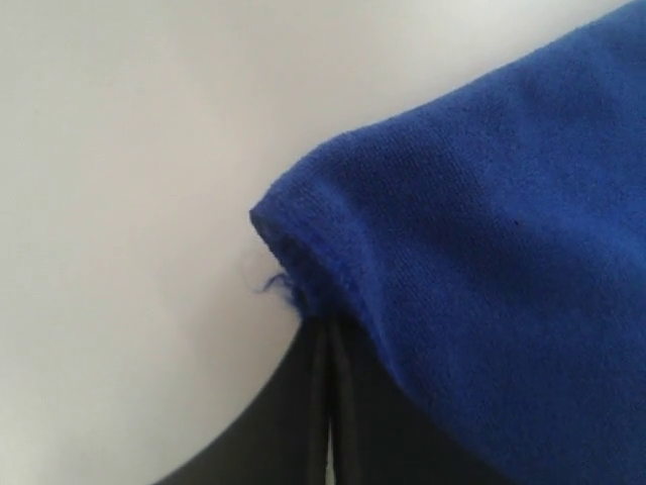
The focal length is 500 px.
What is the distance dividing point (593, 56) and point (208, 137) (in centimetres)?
12.3

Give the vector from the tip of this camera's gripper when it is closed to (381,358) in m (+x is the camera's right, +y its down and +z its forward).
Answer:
(0.013, 0.002, 0.003)

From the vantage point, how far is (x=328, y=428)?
0.304ft

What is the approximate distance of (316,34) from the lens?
170 mm

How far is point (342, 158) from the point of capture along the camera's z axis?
0.132 metres

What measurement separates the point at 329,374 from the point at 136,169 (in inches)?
3.70

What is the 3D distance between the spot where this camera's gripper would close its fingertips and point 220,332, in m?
0.037

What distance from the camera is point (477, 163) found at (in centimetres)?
13.7

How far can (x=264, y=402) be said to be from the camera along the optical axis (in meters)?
0.079

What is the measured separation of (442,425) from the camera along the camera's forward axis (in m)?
0.123

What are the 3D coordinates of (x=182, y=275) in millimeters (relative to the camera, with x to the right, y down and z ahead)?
(-40, 16, 145)

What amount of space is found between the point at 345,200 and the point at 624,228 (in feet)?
0.272

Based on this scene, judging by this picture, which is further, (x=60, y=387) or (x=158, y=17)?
(x=158, y=17)

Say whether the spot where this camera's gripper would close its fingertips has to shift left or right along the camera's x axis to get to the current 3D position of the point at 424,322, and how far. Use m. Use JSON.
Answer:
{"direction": "right", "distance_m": 0.025}

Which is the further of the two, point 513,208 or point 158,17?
point 158,17

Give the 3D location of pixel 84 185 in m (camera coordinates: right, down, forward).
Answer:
(-0.070, -0.010, 0.148)

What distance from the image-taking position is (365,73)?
6.60 inches

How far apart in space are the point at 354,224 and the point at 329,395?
0.048 metres

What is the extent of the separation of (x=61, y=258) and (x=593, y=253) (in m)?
0.148

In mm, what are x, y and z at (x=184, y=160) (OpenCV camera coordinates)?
(-42, -19, 154)

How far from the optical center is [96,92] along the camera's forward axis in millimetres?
156

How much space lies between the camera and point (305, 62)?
166 millimetres

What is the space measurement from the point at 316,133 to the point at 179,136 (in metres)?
0.043

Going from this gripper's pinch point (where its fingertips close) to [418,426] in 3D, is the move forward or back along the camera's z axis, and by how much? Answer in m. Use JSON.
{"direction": "back", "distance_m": 0.047}
